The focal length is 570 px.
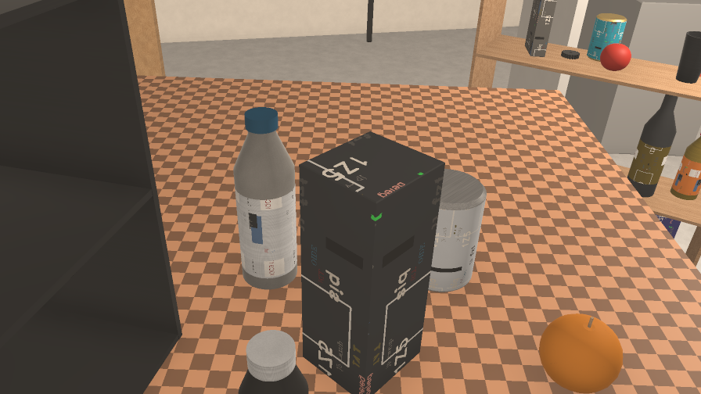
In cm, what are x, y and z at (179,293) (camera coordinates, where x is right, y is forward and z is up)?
(-17.4, 58.4, -9.8)

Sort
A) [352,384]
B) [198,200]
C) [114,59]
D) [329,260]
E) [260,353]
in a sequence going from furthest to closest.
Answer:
[198,200], [352,384], [329,260], [114,59], [260,353]

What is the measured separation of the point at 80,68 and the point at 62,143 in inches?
2.77

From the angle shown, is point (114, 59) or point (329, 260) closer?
point (114, 59)

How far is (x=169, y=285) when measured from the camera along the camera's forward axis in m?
0.496

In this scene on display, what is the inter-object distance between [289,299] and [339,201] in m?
0.218

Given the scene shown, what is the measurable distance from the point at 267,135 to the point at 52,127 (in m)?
0.172

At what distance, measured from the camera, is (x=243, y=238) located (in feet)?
1.867

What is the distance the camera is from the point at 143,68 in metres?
2.750

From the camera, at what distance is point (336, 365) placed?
0.482 metres

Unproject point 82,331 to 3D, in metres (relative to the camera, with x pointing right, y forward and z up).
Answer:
(-0.246, 0.527, -0.124)

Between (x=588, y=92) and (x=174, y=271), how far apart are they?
7.893 feet

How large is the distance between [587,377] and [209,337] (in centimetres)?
33.0

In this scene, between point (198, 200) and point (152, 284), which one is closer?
point (152, 284)

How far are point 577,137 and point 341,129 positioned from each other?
14.90 inches

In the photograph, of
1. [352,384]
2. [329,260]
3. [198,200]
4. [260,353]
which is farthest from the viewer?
[198,200]

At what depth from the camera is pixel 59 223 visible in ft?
1.320

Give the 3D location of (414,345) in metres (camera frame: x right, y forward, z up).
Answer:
(0.057, 0.510, -0.132)

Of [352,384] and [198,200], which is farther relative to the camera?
[198,200]

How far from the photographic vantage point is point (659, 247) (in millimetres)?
675

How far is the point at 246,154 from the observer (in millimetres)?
525

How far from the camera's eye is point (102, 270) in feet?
1.657

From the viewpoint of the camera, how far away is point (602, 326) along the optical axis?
0.478m
